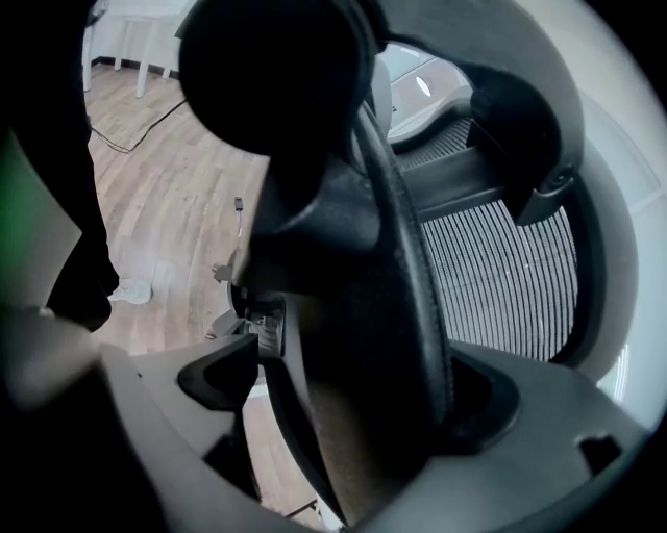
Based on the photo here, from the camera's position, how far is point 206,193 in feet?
2.590

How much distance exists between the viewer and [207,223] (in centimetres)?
77.1

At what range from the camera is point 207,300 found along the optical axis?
27.41 inches

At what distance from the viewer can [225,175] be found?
90.1cm

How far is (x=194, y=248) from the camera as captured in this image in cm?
69.5

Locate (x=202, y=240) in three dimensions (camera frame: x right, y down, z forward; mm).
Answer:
(-751, -130, 734)

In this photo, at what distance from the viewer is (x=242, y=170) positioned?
3.298 ft

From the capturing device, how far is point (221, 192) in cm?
86.1

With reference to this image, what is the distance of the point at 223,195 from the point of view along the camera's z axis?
869 millimetres

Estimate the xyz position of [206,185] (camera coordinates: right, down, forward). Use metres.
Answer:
(-0.836, -0.510, 0.796)

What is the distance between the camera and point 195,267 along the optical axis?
2.242ft

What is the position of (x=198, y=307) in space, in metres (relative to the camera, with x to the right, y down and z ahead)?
(-0.713, 0.230, 0.654)

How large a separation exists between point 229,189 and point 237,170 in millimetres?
213
